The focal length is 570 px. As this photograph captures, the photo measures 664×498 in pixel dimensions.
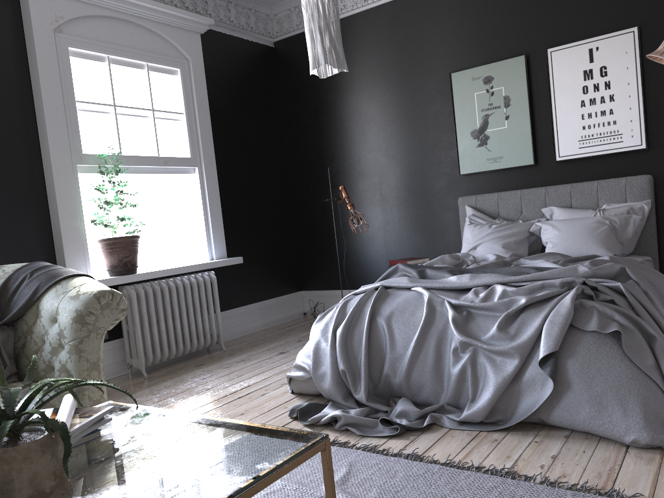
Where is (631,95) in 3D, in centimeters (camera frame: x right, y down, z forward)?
(265, -145, 507)

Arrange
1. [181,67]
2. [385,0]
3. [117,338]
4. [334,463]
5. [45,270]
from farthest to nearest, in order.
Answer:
[385,0] → [181,67] → [117,338] → [45,270] → [334,463]

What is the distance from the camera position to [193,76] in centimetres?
600

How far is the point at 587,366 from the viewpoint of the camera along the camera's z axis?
9.37 ft

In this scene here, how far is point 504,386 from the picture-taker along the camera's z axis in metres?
3.03

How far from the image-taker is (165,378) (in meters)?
4.96

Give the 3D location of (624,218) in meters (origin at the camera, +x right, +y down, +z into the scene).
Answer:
(2.44, -0.35, 4.81)

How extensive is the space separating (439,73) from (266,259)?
9.53 ft

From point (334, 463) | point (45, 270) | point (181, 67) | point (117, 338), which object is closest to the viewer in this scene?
point (334, 463)

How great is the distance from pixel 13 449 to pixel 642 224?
508cm

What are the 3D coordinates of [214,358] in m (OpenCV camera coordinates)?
(-1.13, 0.94, 5.55)

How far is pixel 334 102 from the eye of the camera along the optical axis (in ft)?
22.6

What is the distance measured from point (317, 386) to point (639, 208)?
10.9 feet

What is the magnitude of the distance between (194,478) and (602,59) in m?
5.20

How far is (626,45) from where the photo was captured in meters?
5.05

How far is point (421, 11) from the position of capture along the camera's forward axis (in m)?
6.14

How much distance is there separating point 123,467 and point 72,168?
3890 mm

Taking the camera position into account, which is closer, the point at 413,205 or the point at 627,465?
the point at 627,465

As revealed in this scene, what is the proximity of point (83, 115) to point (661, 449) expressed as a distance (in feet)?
16.0

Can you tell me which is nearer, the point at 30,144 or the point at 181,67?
the point at 30,144

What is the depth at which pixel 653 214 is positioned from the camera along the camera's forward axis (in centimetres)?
501

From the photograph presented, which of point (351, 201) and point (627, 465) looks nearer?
point (627, 465)

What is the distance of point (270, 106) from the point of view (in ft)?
23.6
